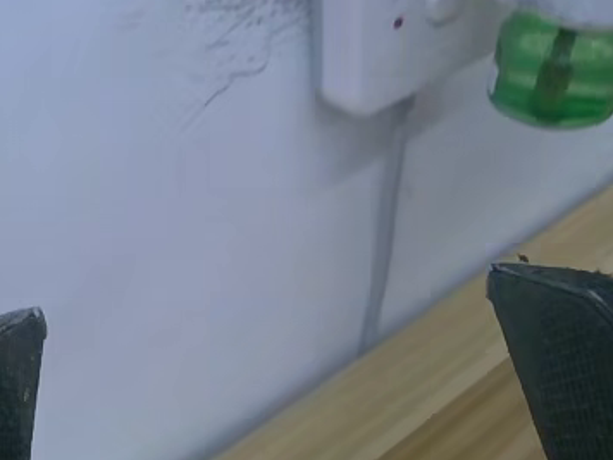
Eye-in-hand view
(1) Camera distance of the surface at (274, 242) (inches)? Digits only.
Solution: 12.0
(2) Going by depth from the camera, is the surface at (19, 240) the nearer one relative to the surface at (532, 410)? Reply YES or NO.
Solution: NO
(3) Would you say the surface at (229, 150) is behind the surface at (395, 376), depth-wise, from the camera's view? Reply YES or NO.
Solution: NO
